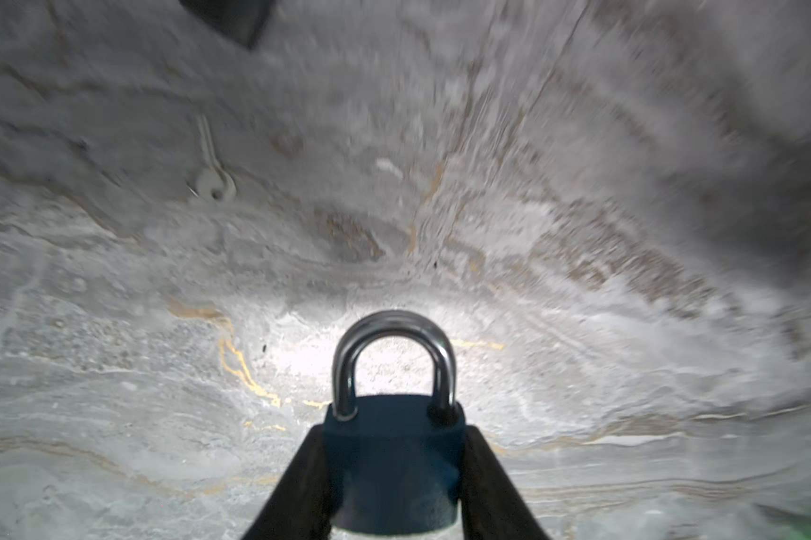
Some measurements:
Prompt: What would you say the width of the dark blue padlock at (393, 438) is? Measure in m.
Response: roughly 0.037 m

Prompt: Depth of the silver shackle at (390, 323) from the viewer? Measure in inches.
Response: roughly 3.4 in

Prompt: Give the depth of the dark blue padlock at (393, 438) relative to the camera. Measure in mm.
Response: roughly 79 mm

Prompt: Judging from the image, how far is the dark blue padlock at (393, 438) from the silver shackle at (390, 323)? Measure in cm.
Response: roughly 2.7 cm

